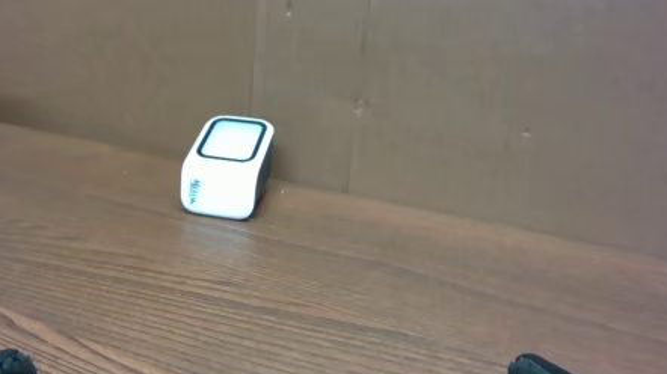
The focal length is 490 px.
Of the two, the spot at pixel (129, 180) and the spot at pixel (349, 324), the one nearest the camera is the spot at pixel (349, 324).
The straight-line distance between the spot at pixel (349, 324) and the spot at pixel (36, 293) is 11 inches.
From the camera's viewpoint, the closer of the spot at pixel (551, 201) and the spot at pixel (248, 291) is the spot at pixel (248, 291).
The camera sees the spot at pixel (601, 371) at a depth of 15 inches.
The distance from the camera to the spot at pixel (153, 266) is 18 inches.
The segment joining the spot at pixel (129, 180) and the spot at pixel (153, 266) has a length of 9 inches.
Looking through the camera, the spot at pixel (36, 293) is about 15 inches away.
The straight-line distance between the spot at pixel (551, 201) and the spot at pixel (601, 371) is 9 inches.
